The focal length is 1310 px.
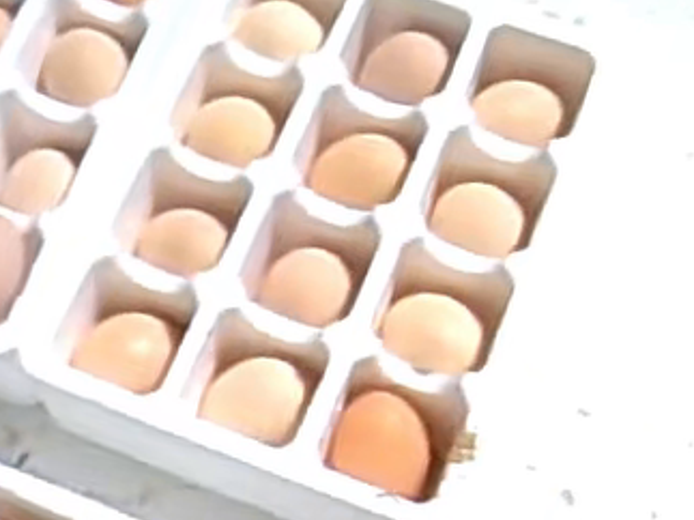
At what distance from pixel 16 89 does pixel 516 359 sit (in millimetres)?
257

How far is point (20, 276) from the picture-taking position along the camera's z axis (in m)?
0.540

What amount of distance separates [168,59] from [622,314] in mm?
239

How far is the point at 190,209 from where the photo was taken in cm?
57.5

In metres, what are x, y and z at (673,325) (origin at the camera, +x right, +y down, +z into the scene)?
(0.150, 0.030, 0.616)

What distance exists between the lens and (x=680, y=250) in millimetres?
635

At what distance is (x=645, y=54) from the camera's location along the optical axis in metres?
0.682

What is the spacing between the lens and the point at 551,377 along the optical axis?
60.3 cm

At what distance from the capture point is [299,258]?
58.3cm

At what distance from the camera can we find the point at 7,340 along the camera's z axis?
52.0cm

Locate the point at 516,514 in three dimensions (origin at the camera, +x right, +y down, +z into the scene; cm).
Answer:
(7.3, 11.1, 57.6)

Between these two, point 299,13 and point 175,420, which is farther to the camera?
point 299,13

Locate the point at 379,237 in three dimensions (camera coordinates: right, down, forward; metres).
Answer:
(0.013, -0.009, 0.550)

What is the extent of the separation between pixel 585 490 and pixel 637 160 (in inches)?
6.75

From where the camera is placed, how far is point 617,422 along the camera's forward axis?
0.597m

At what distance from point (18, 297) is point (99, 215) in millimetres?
48

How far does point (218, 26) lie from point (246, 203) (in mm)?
87

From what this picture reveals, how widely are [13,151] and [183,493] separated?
6.75 inches

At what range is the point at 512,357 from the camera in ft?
1.992
